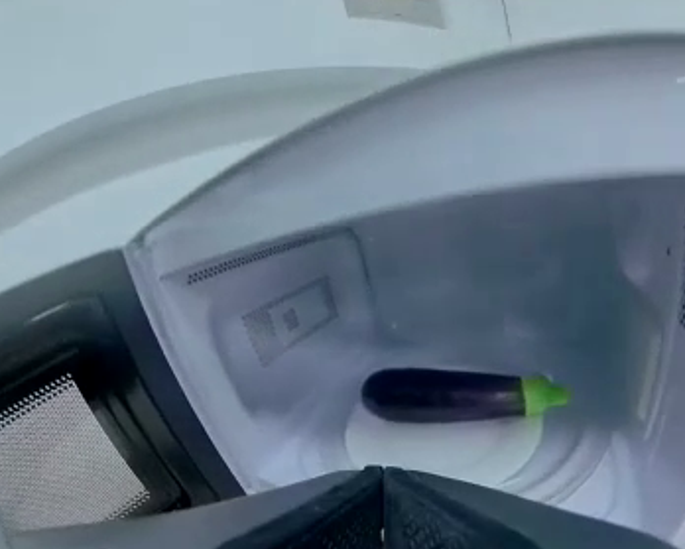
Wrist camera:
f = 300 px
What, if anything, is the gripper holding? The gripper doesn't appear to be holding anything.
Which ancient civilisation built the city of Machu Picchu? Machu Picchu was built by the Inca.
Where along the depth axis is the white turntable @ (x=522, y=443), counting from the camera? About 17.4cm.
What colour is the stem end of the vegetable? The stem end is bright green.
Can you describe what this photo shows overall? The photo looks into an open microwave with a pale interior and a dark door swung out to the left. A toy-like eggplant lies inside on a round white plate. The dark tips of a gripper are visible at the bottom edge.
